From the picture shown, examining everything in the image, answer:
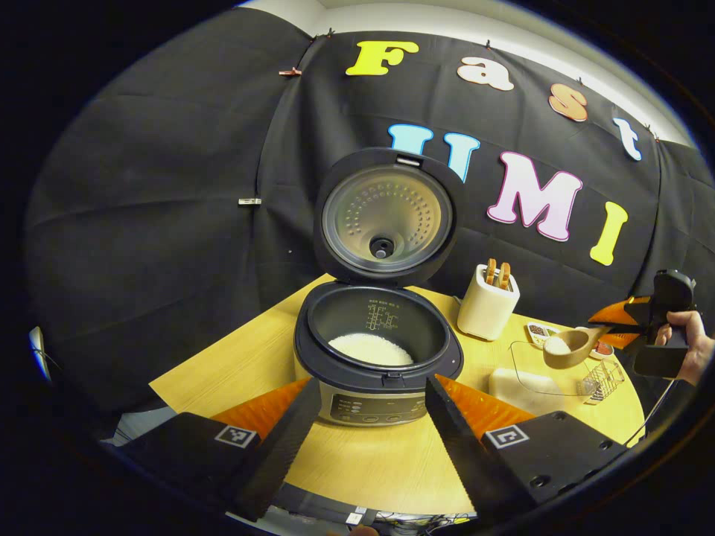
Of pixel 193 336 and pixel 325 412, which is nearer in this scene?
pixel 325 412

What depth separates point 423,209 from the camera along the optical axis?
35.6cm

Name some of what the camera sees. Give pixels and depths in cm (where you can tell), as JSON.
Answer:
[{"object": "table", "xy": [375, 461]}, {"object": "white chopstick holder", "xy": [487, 302], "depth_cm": 52.0}, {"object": "rice cooker", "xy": [378, 349], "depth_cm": 41.1}, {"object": "wooden spoon", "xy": [571, 345]}]

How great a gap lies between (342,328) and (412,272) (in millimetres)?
173

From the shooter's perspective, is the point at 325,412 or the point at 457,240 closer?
the point at 325,412

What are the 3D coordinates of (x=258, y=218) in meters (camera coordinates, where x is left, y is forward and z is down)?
(0.410, 0.908, -0.232)

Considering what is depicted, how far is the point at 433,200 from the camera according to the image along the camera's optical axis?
33.9 centimetres

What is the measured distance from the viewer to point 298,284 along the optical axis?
1006 mm

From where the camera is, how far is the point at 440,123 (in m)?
0.683

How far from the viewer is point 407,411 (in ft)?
0.770

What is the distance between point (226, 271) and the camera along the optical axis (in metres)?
0.849

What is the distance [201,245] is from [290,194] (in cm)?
40.8

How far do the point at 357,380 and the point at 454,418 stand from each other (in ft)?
0.521

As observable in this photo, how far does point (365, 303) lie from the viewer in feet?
1.412

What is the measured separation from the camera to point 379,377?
23.2 centimetres

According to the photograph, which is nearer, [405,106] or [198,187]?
[198,187]

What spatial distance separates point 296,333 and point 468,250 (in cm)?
71.1

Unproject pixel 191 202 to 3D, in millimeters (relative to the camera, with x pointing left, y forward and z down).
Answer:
(541, 609, -241)
